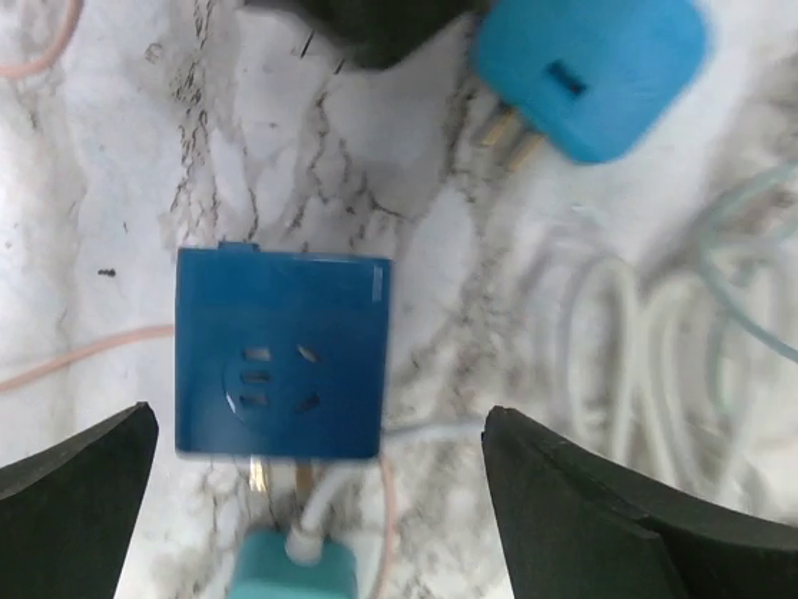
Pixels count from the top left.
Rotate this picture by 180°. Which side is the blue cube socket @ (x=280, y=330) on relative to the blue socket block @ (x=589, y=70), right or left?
right
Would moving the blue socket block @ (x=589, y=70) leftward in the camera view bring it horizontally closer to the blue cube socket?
yes
